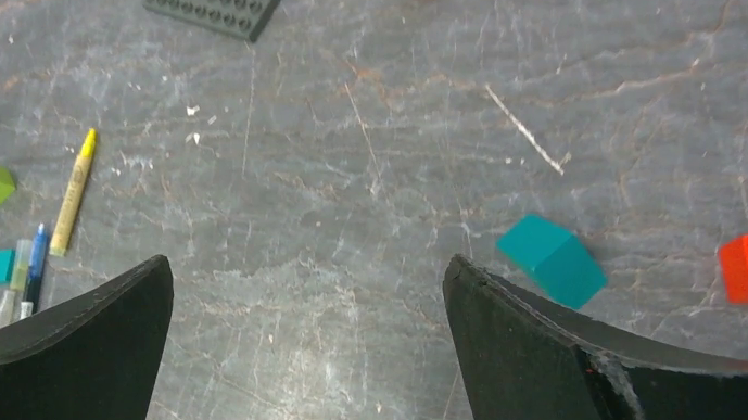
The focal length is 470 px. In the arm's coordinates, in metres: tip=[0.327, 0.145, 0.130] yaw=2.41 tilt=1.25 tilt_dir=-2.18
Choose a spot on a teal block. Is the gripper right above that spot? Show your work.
Teal block: at (543, 247)
Spot straight below the gripper: (387, 312)
Offset right in the image ≈ 0.081 m
Offset up in the image ≈ 0.024 m
Image right, in the arm's axes = (cos(yaw), sin(yaw)) = (cos(2.41), sin(2.41)) = (-0.744, 0.668)
Image up, in the arm's axes = (-sin(yaw), cos(yaw)) = (-0.668, -0.744)
Move = offset right × image right + offset up × image up = 0.081 × (-0.744, 0.668) + 0.024 × (-0.668, -0.744) = (-0.076, 0.036) m
Target = tip + move = (0.327, 0.145) + (-0.076, 0.036) = (0.251, 0.181) m
Distance to move = √((-0.076)² + 0.036²) = 0.084 m
Lined up (within 0.02 m)? 0.084 ≥ 0.02, so no
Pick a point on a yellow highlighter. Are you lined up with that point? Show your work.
Yellow highlighter: at (86, 154)
Spot straight below the gripper: (387, 312)
Offset right in the image ≈ -0.234 m
Offset up in the image ≈ 0.133 m
Image right, in the arm's axes = (cos(yaw), sin(yaw)) = (cos(2.41), sin(2.41)) = (-0.744, 0.668)
Image up, in the arm's axes = (-sin(yaw), cos(yaw)) = (-0.668, -0.744)
Move = offset right × image right + offset up × image up = -0.234 × (-0.744, 0.668) + 0.133 × (-0.668, -0.744) = (0.085, -0.255) m
Target = tip + move = (0.327, 0.145) + (0.085, -0.255) = (0.412, -0.110) m
Distance to move = √(0.085² + (-0.255)²) = 0.269 m
Lined up (within 0.02 m)? 0.269 ≥ 0.02, so no
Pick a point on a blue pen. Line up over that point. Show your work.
Blue pen: at (38, 253)
Spot straight below the gripper: (387, 312)
Offset right in the image ≈ -0.268 m
Offset up in the image ≈ 0.055 m
Image right, in the arm's axes = (cos(yaw), sin(yaw)) = (cos(2.41), sin(2.41)) = (-0.744, 0.668)
Image up, in the arm's axes = (-sin(yaw), cos(yaw)) = (-0.668, -0.744)
Move = offset right × image right + offset up × image up = -0.268 × (-0.744, 0.668) + 0.055 × (-0.668, -0.744) = (0.163, -0.220) m
Target = tip + move = (0.327, 0.145) + (0.163, -0.220) = (0.490, -0.075) m
Distance to move = √(0.163² + (-0.220)²) = 0.274 m
Lined up before the move (within 0.02 m)? 0.274 ≥ 0.02, so no
